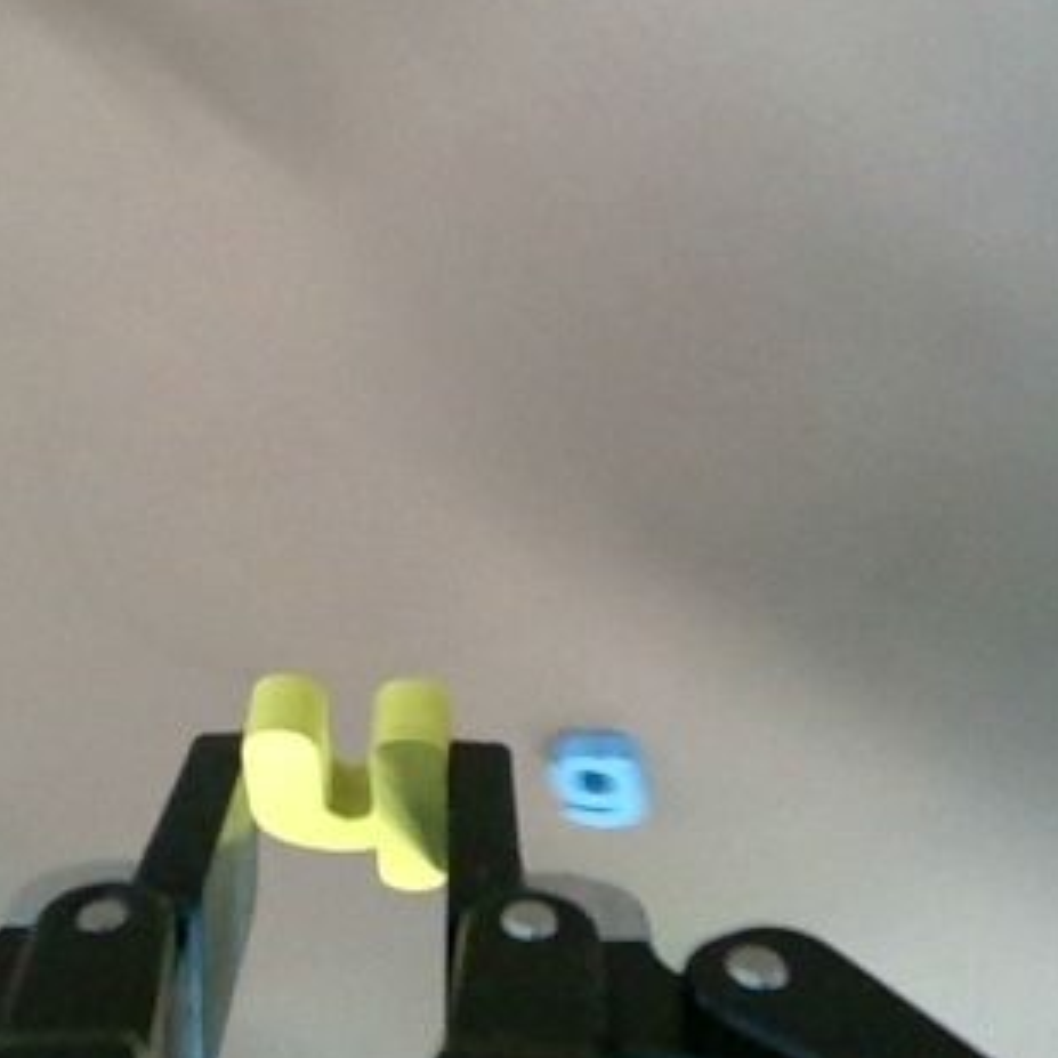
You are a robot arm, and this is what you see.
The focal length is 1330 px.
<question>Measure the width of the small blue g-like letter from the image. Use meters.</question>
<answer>0.027 m.</answer>
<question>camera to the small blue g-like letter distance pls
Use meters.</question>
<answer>0.373 m.</answer>
